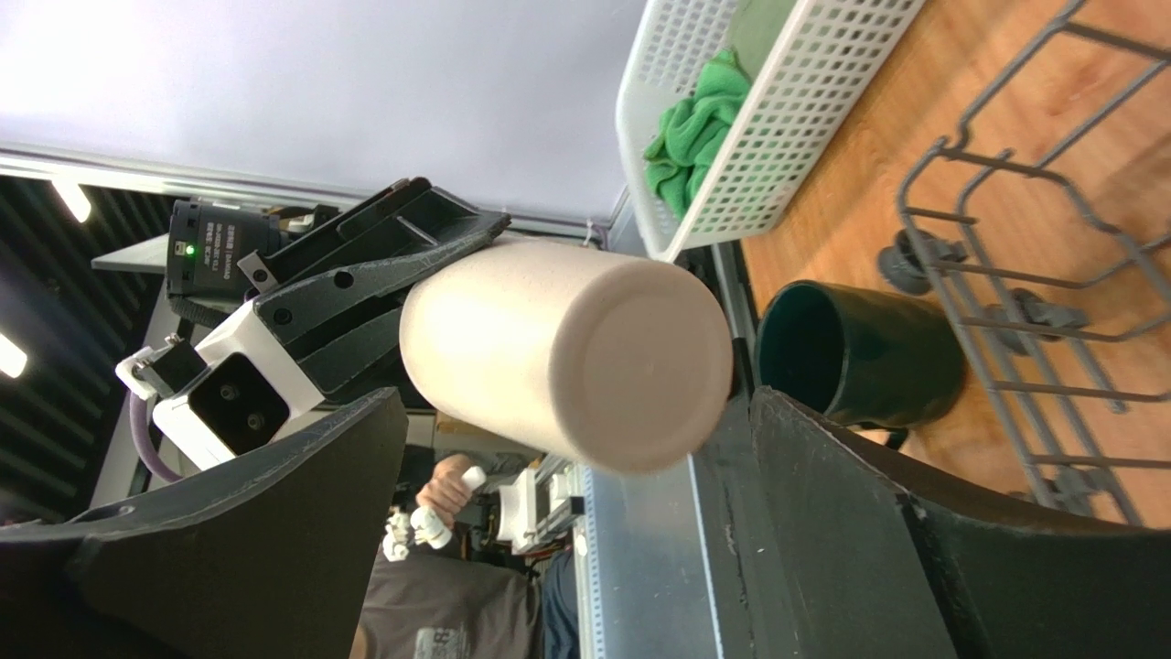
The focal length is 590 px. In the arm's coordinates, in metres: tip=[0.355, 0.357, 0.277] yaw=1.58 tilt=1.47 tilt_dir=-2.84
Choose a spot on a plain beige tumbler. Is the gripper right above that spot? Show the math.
Plain beige tumbler: pixel (567, 340)
Where the gripper would land: right of the image
Error right in the image ≈ 0.000 m
Error up in the image ≈ 0.015 m
Image right, in the arm's axes = (cos(yaw), sin(yaw)) = (cos(1.58), sin(1.58)) = (-0.009, 1.000)
Image up, in the arm's axes = (-sin(yaw), cos(yaw)) = (-1.000, -0.009)
Move = error right × image right + error up × image up = 0.000 × (-0.009, 1.000) + 0.015 × (-1.000, -0.009) = (-0.015, 0.000) m
Goal = tip + move = (0.355, 0.357) + (-0.015, 0.000) = (0.340, 0.357) m
Length of the move = √((-0.015)² + 0.000²) = 0.015 m
Lined up (within 0.02 m)? 0.015 < 0.02, so yes
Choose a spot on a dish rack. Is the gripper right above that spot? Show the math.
Dish rack: pixel (993, 344)
Where the gripper would land: right of the image
Error right in the image ≈ -0.019 m
Error up in the image ≈ 0.041 m
Image right, in the arm's axes = (cos(yaw), sin(yaw)) = (cos(1.58), sin(1.58)) = (-0.009, 1.000)
Image up, in the arm's axes = (-sin(yaw), cos(yaw)) = (-1.000, -0.009)
Move = error right × image right + error up × image up = -0.019 × (-0.009, 1.000) + 0.041 × (-1.000, -0.009) = (-0.041, -0.019) m
Goal = tip + move = (0.355, 0.357) + (-0.041, -0.019) = (0.314, 0.338) m
Length of the move = √((-0.041)² + (-0.019)²) = 0.045 m
Lined up (within 0.02 m)? 0.045 ≥ 0.02, so no
